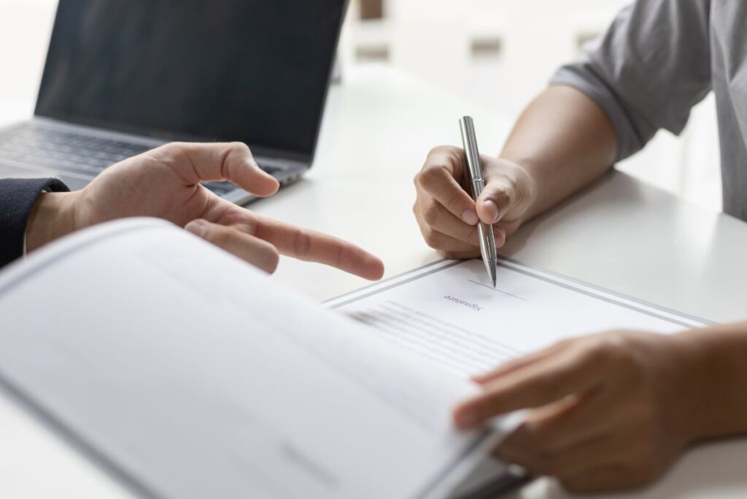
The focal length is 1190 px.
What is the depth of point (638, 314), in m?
0.783
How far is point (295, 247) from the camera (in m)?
0.846
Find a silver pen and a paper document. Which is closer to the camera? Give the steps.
Silver pen: at (475, 193), depth ≈ 88.9 cm
Paper document: at (494, 315), depth ≈ 77.7 cm
Comparison: 77.7 < 88.9
Answer: paper document
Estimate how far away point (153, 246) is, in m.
0.679
